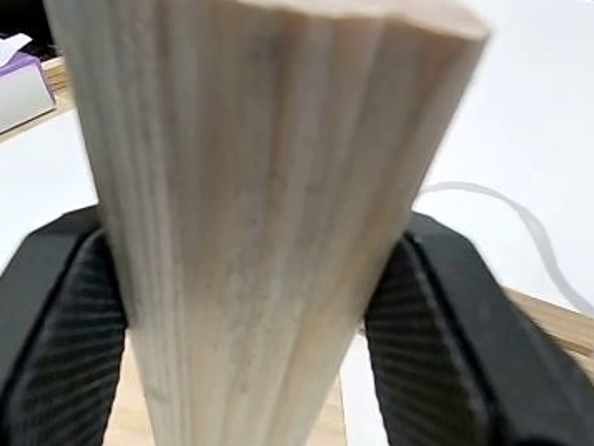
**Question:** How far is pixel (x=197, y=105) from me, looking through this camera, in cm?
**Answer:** 5.5 cm

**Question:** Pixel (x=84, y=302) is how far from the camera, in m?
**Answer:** 0.066 m

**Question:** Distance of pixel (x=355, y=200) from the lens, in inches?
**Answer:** 2.5 in

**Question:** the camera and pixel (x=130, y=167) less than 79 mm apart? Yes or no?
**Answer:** yes

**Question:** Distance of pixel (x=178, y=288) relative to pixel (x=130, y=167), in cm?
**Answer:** 2.1 cm

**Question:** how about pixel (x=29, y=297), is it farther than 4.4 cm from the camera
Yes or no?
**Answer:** yes

